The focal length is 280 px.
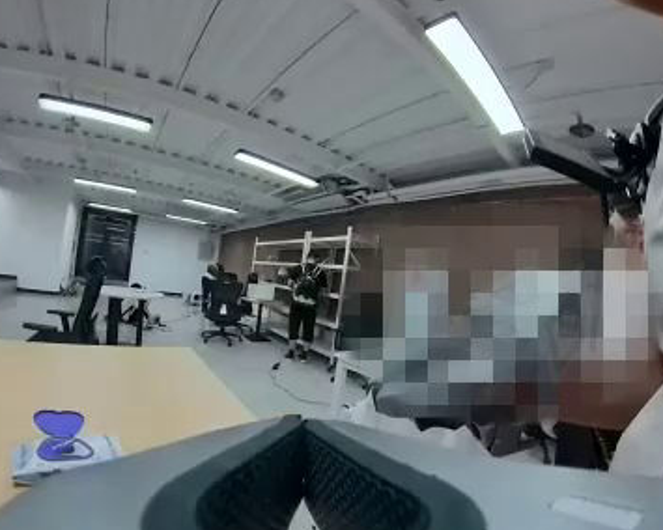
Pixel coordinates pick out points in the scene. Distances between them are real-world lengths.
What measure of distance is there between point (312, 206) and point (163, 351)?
180.09 inches

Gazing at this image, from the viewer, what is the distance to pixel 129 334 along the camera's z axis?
3707 millimetres

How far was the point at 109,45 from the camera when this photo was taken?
1642mm

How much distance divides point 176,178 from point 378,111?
4315 mm

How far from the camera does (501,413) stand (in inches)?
7.99

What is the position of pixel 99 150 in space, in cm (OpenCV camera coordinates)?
(-355.1, -187.1, 338.5)

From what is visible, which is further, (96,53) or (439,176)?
(439,176)

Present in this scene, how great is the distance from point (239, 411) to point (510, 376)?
2.676 feet

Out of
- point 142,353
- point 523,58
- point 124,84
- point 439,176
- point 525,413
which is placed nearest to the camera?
point 525,413

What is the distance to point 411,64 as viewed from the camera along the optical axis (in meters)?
1.976

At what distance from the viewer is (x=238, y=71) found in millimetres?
2212

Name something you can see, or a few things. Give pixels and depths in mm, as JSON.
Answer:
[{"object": "pack", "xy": [60, 448], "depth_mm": 330}]

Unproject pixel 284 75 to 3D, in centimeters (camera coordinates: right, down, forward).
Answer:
(-38.5, -172.2, 226.2)

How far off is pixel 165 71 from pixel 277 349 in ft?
13.272

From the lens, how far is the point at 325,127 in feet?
10.392

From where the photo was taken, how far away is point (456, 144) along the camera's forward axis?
3.112 m

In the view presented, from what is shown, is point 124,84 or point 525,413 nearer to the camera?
point 525,413

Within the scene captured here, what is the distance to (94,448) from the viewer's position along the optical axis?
0.382 metres
